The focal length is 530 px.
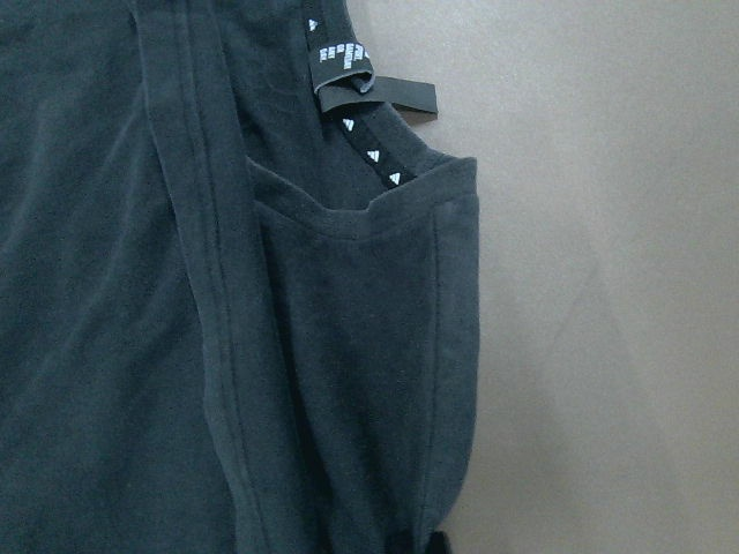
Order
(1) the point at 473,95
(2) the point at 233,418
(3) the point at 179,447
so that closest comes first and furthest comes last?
(2) the point at 233,418, (3) the point at 179,447, (1) the point at 473,95

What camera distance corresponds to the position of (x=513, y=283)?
8.75 inches

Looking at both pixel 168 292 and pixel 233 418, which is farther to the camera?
pixel 168 292

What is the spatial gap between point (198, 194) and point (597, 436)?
181mm

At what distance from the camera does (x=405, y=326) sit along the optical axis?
0.20 m

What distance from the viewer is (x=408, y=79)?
0.25 meters

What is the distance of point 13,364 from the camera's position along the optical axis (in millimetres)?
219

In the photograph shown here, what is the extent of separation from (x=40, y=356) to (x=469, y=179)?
0.614ft

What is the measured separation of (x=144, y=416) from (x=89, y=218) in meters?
0.09

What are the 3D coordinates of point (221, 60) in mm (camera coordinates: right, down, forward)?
(-64, -92, 230)

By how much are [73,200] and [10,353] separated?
7.0cm

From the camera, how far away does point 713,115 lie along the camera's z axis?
235mm

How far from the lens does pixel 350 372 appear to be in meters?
0.20

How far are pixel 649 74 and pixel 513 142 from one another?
7.0 centimetres

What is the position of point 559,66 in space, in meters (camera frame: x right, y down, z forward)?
(0.086, -0.096, 0.245)

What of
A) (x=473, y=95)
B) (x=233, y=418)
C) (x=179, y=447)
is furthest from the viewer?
(x=473, y=95)

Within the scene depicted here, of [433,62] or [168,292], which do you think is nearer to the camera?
[168,292]

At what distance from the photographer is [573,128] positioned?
238mm

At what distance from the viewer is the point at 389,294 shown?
0.20 meters

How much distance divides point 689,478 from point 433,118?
7.12 inches

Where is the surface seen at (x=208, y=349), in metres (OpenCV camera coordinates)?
(-0.057, 0.026, 0.187)

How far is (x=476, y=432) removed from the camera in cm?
21.1

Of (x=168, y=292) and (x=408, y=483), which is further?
(x=168, y=292)
